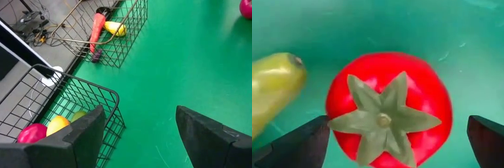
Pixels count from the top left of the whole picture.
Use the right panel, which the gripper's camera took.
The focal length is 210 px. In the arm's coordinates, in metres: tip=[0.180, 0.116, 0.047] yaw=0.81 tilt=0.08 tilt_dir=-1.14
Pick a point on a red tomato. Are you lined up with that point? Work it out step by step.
Red tomato: at (388, 121)
Where the gripper would land: (405, 126)
Error right in the picture ≈ -0.009 m
Error up in the picture ≈ 0.011 m
Picture right, in the arm's axes = (cos(yaw), sin(yaw)) = (cos(0.81), sin(0.81)) = (0.689, 0.724)
Picture up, in the arm's axes = (-sin(yaw), cos(yaw)) = (-0.724, 0.689)
Move = error right × picture right + error up × picture up = -0.009 × (0.689, 0.724) + 0.011 × (-0.724, 0.689) = (-0.014, 0.001) m
New position = tip + move = (0.180, 0.116) + (-0.014, 0.001) = (0.166, 0.117) m
Distance to move = √((-0.014)² + 0.001²) = 0.014 m
Lined up (within 0.02 m)? 0.014 < 0.02, so yes
